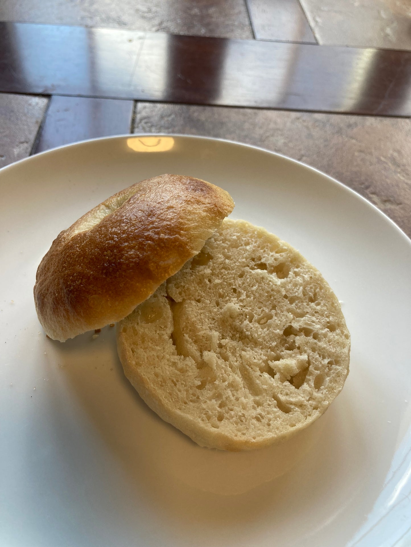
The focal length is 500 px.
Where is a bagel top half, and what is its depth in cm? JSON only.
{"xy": [124, 251], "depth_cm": 20.4}
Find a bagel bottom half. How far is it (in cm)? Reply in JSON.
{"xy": [239, 343], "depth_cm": 22.2}
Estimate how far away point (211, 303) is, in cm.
22.8
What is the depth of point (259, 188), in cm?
29.3
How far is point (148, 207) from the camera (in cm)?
21.3
